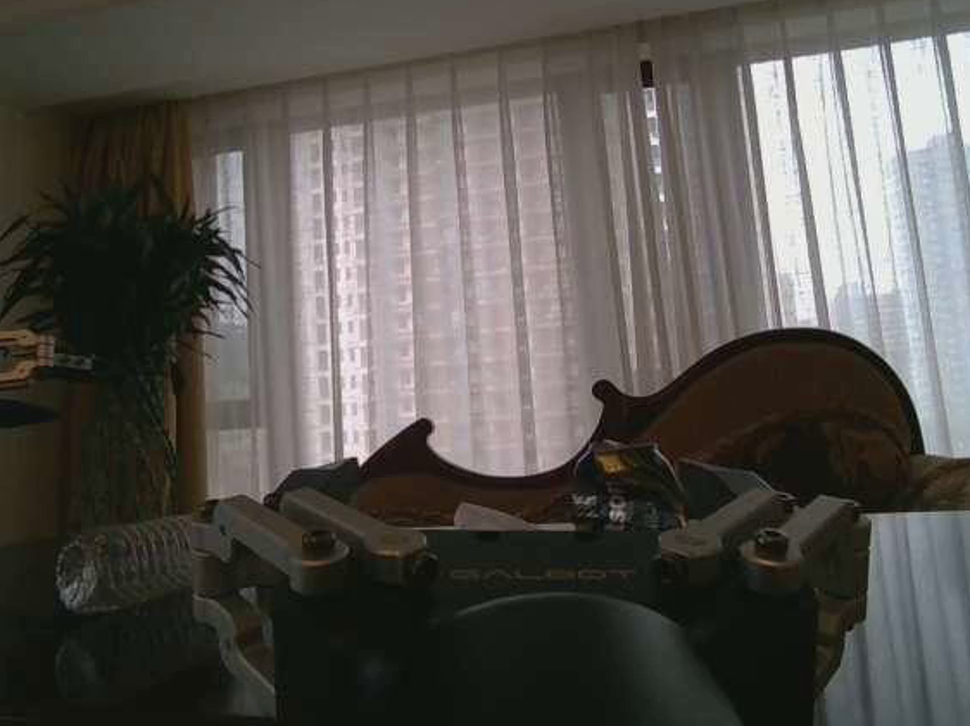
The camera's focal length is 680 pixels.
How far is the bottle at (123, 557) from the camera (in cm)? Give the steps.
True span ~ 5.8 cm
Edge pixels: (118, 526), (131, 604)
Span in pixels = sqrt((131 - 118)**2 + (604 - 526)**2) = 79 px
Distance from the camera = focal length * true span / span in pixels = 680 * 5.8 / 79 = 49.9 cm
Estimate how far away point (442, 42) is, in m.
2.57
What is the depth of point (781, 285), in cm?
249.0
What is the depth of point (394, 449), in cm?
205.8
